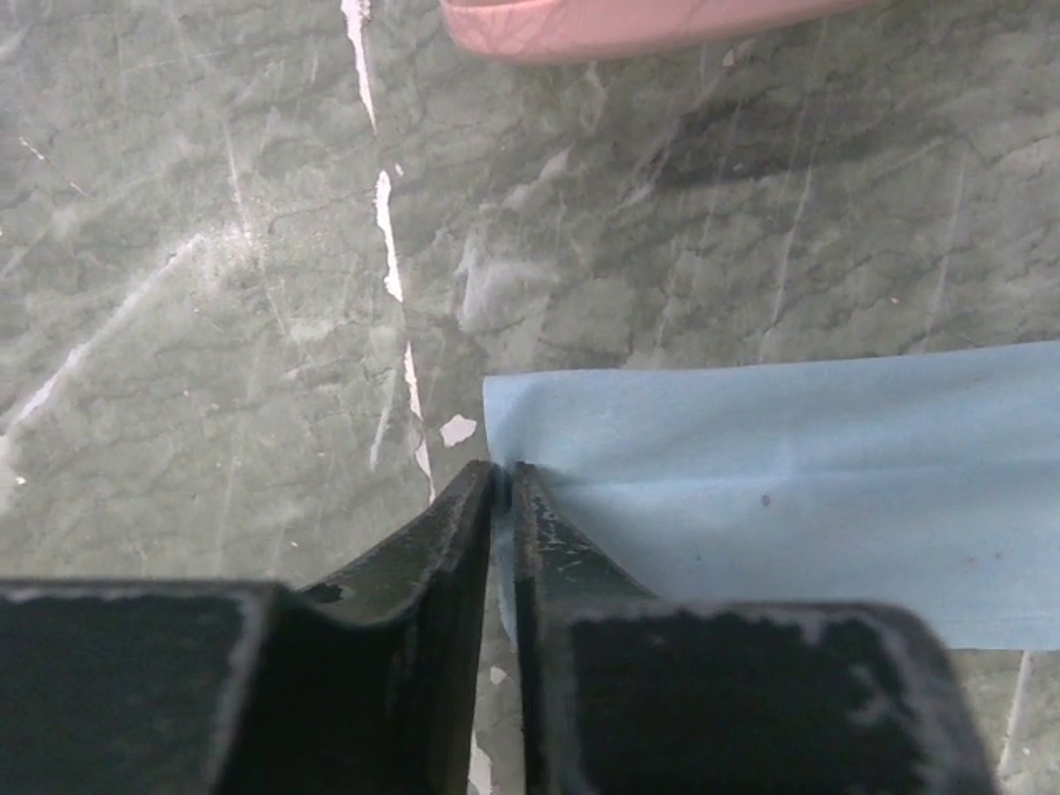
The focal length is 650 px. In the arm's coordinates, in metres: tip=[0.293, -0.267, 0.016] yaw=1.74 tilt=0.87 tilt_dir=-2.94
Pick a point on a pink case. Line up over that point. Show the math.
Pink case: pixel (524, 32)
Spot straight below the gripper: (534, 481)
Error right in the image ~ 0.001 m
Error up in the image ~ 0.078 m
Image right, in the arm's axes = (cos(yaw), sin(yaw)) = (cos(1.74), sin(1.74)) = (-0.168, 0.986)
Image up, in the arm's axes = (-sin(yaw), cos(yaw)) = (-0.986, -0.168)
Move = error right * image right + error up * image up = 0.001 * (-0.168, 0.986) + 0.078 * (-0.986, -0.168) = (-0.077, -0.012) m
Target = tip + move = (0.293, -0.267) + (-0.077, -0.012) = (0.216, -0.279) m
Distance to move = sqrt((-0.077)**2 + (-0.012)**2) = 0.078 m
Lined up already (within 0.02 m)? 0.078 >= 0.02, so no
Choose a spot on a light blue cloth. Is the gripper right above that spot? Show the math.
Light blue cloth: pixel (896, 481)
Spot straight below the gripper: (534, 481)
Error right in the image ~ 0.082 m
Error up in the image ~ 0.000 m
Image right, in the arm's axes = (cos(yaw), sin(yaw)) = (cos(1.74), sin(1.74)) = (-0.168, 0.986)
Image up, in the arm's axes = (-sin(yaw), cos(yaw)) = (-0.986, -0.168)
Move = error right * image right + error up * image up = 0.082 * (-0.168, 0.986) + 0.000 * (-0.986, -0.168) = (-0.014, 0.081) m
Target = tip + move = (0.293, -0.267) + (-0.014, 0.081) = (0.279, -0.186) m
Distance to move = sqrt((-0.014)**2 + 0.081**2) = 0.082 m
Lined up (within 0.02 m)? 0.082 >= 0.02, so no
